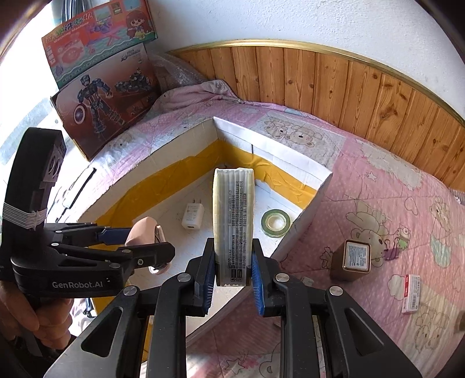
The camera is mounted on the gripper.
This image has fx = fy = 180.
With the gripper opened to 1 cm, will the yellow tissue pack at [233, 221] fit between the fingers? Write 1 for yes and 0 for no.
0
How far do you reckon the small brown box at [353, 260] is from the yellow tissue pack at [233, 221]? Give it in cm. Leave out the unit.
19.2
Which one is more distant from the lens: the wooden headboard at [349, 87] or the yellow tissue pack at [233, 221]?
wooden headboard
